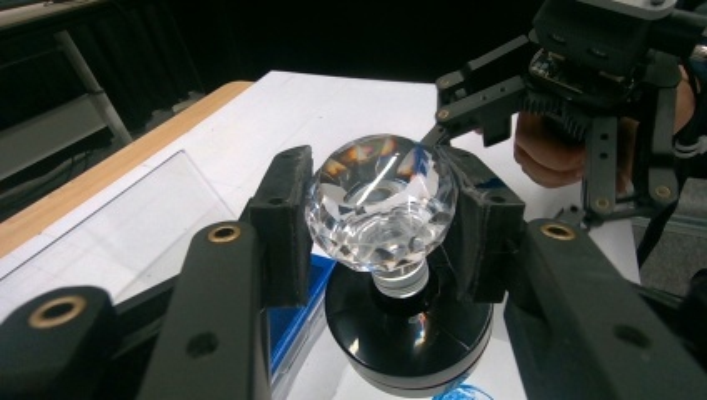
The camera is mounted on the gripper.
[INFO] the spot at (502, 359) camera distance: 212 millimeters
[INFO] the spot at (172, 105) distance to camera: 2207 millimeters
[INFO] Euclidean distance the spot at (419, 207) to the spot at (172, 105): 2473 millimeters
[INFO] estimated depth of the spot at (419, 207): 85 millimeters
[INFO] distance from camera to the spot at (282, 45): 1141 millimeters
